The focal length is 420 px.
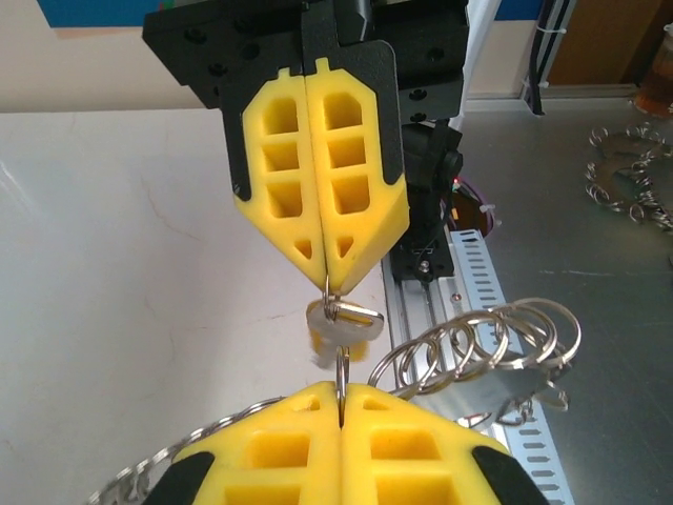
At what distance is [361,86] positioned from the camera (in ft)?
0.370

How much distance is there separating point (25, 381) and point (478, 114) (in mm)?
718

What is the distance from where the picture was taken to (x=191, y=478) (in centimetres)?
5.9

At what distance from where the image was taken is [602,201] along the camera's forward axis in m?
0.549

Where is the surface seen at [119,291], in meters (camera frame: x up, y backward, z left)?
(-0.045, -0.465, 0.246)

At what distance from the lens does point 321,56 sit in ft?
0.375

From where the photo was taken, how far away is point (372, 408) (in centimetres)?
8.1

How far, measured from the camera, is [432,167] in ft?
1.357

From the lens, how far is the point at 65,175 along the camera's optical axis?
60.4cm

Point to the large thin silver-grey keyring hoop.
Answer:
[215,426]

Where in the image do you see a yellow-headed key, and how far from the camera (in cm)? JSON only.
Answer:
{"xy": [339, 328], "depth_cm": 12.8}

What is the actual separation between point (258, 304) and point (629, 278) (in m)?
0.423

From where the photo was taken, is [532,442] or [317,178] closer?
[317,178]

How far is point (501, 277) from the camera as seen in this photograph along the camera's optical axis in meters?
0.475

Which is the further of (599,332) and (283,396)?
(599,332)

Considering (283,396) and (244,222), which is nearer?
(283,396)

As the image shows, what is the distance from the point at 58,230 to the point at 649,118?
91.6cm

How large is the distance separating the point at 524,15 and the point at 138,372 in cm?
73.4

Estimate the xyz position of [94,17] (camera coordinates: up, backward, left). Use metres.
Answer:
(0.365, -0.637, 0.378)
